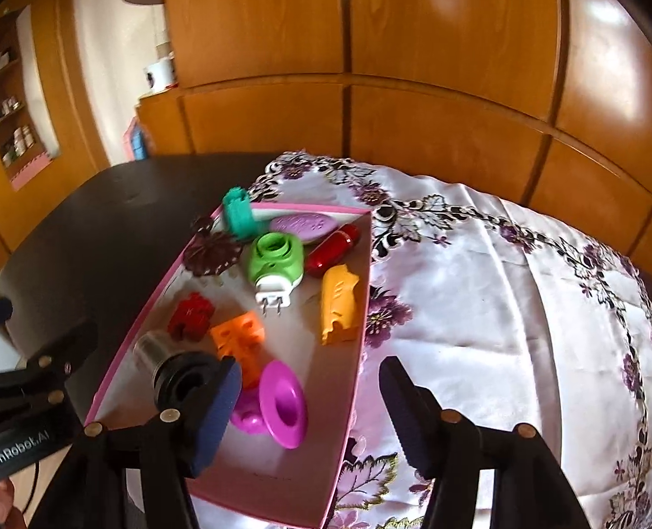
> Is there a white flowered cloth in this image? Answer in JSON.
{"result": true}
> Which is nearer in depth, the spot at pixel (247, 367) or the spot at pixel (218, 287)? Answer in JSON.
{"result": "spot at pixel (247, 367)"}
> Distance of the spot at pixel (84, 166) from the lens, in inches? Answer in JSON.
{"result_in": 46.7}
